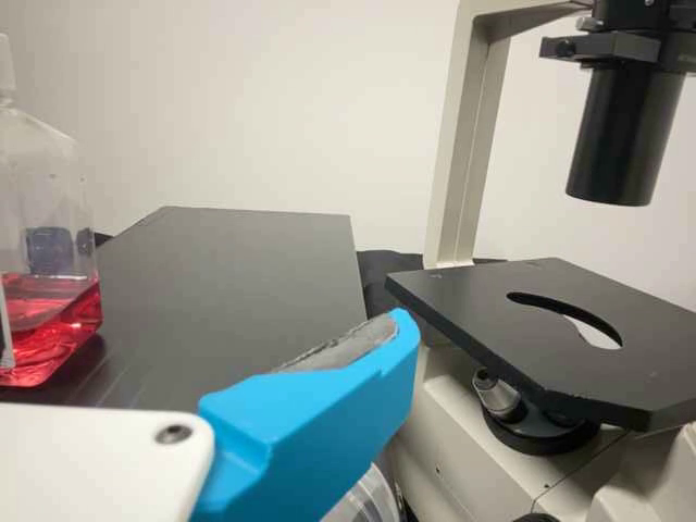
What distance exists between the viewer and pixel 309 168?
103.9 cm

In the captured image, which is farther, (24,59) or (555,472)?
(24,59)

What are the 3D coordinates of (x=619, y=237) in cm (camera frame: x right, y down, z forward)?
(59.4, -4.9, 105.2)

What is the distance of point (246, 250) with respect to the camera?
0.469 meters

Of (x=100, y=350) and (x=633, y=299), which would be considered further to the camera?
(x=633, y=299)

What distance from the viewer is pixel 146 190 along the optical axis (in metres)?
1.070

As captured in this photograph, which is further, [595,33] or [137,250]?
[137,250]

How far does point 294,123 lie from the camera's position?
1.011m

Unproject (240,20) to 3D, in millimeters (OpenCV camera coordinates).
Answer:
(-215, -478, 953)

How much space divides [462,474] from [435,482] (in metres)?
0.041

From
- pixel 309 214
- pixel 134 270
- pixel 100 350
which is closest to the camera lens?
pixel 100 350

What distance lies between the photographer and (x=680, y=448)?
0.226 metres

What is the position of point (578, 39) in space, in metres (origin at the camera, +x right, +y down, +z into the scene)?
(0.110, -0.105, 0.229)

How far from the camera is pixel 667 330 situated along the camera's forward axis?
0.296m

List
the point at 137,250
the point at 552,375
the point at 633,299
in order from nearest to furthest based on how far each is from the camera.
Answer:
the point at 552,375 < the point at 633,299 < the point at 137,250

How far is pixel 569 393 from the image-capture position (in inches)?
8.67

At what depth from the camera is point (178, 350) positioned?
0.281 meters

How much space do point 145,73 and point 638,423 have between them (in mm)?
1057

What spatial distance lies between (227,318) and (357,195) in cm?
75.9

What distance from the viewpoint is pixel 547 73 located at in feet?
3.167

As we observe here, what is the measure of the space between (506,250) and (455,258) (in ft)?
2.356

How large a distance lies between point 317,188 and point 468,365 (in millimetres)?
732

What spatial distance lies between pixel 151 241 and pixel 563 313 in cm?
38.0
